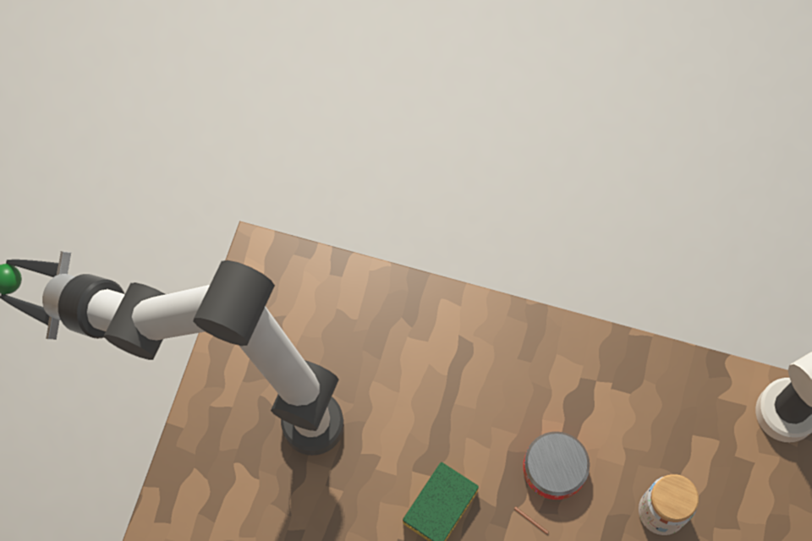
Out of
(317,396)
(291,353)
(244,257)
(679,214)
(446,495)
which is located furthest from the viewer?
(679,214)

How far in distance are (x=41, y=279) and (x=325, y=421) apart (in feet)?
4.105

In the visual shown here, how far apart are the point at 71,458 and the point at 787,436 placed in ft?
4.818

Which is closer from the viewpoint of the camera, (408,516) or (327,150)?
(408,516)

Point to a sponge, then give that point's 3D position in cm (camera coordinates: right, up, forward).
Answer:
(440, 504), at (4.4, -30.2, 171.2)

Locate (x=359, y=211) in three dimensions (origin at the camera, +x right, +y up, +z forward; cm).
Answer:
(-9.8, 12.5, 281.0)

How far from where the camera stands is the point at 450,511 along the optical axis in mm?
1709

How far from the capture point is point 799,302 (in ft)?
8.970

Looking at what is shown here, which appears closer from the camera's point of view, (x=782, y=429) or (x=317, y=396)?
(x=317, y=396)

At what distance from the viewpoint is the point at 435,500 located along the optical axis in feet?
5.624

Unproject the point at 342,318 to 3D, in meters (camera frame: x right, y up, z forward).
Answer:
(-0.087, -0.066, 1.831)

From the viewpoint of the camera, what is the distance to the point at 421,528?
1.701 m

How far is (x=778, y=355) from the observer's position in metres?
2.693

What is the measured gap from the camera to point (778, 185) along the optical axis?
2828 millimetres

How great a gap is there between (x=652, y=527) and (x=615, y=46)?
1510 millimetres

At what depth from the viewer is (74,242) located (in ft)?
9.145

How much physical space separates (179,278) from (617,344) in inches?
47.76

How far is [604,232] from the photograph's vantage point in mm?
2791
